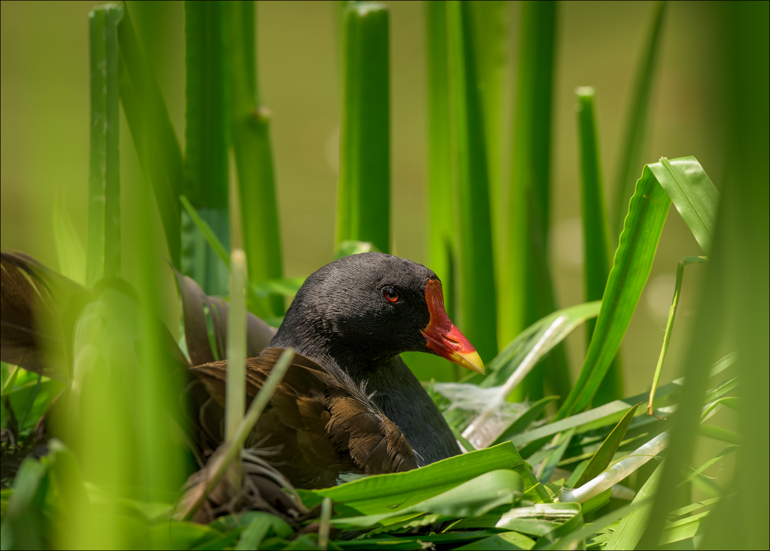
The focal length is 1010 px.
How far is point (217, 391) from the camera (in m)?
0.352
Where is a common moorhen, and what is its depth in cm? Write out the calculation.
Position in the image: (351, 374)
Edge pixels: (272, 458), (439, 286)
Span in the image = √((439 - 272)² + (458 - 286)²) = 240 px
Actual span ≈ 10.8 cm
Distance = focal length × actual span / span in the image = 1010 × 10.8 / 240 = 45.5 cm
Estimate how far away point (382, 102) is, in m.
0.562
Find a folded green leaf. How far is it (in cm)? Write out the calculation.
Position in the image: (621, 286)
Edge pixels: (577, 411), (654, 175)
Span in the image = √((654 - 577)² + (411 - 175)²) = 248 px
Actual span ≈ 10.4 cm
Distance = focal length × actual span / span in the image = 1010 × 10.4 / 248 = 42.4 cm
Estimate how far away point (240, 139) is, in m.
0.578
